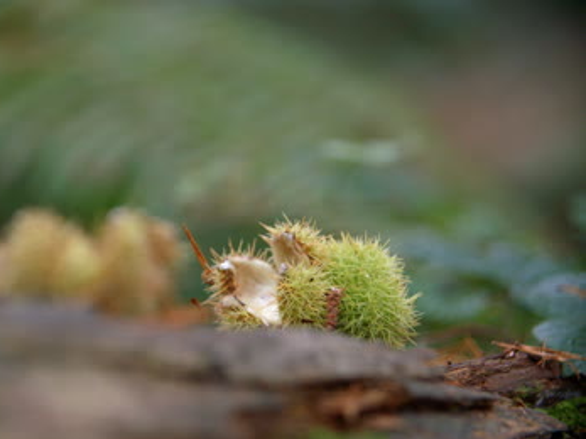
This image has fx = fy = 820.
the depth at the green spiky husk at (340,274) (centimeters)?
Its depth is about 29.1 cm.
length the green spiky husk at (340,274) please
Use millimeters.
Roughly 70 mm.
